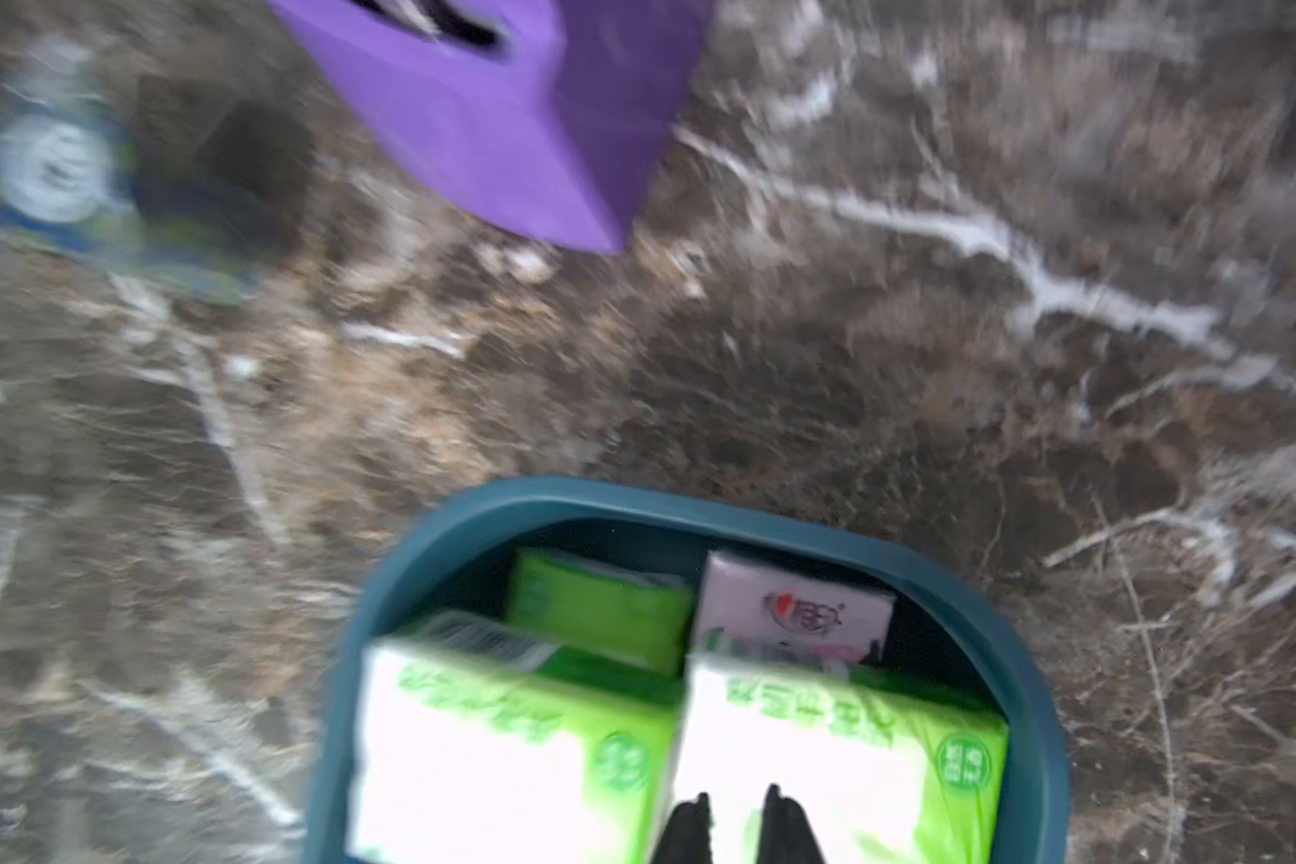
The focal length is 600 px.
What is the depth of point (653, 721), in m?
0.133
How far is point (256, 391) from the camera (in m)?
0.213
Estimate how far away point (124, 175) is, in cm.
16.6
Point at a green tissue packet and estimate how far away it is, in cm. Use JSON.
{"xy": [614, 611], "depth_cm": 16.6}
